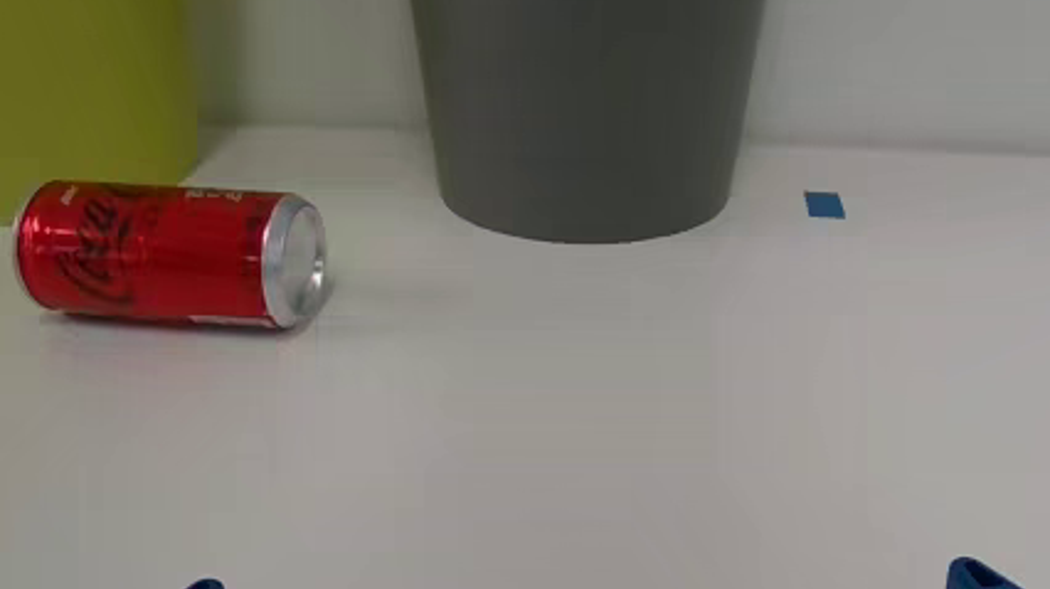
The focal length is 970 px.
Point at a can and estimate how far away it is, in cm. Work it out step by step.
Location: (134, 252)
Endpoints: (165, 322), (172, 189)
Size in pixels = √((172 − 165)² + (322 − 189)²) = 133 px
True size ≈ 5.1 cm
Depth = focal length × true size ÷ size in pixels = 970 × 5.1 ÷ 133 = 37.2 cm
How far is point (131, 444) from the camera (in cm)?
31.4
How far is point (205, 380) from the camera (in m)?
0.349
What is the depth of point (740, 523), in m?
0.287
